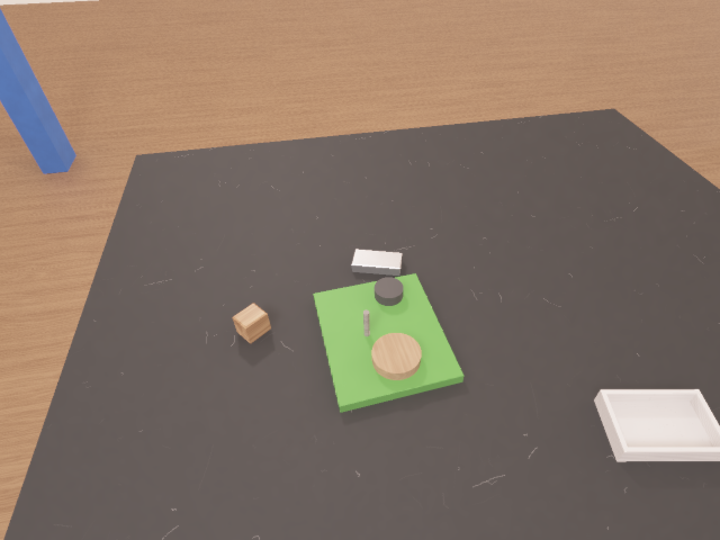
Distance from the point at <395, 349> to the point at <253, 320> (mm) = 133 mm
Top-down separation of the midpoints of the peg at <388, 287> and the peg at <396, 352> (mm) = 78 mm
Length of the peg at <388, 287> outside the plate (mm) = 11 mm
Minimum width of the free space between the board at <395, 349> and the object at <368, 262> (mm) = 9 mm
